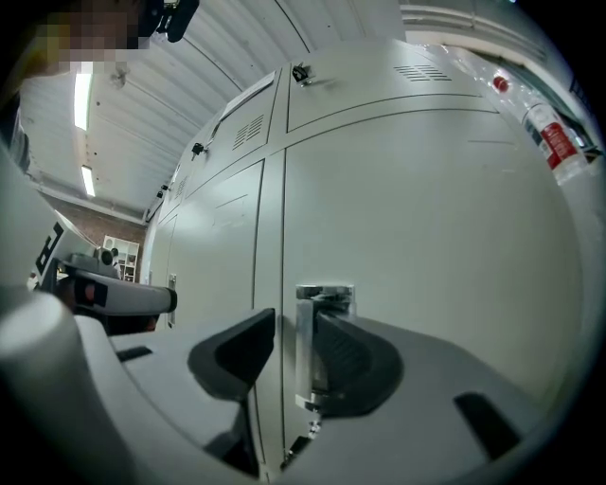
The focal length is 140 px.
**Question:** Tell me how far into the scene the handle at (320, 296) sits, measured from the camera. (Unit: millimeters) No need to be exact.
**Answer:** The depth is 105mm.

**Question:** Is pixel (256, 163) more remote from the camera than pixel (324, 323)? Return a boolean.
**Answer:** True

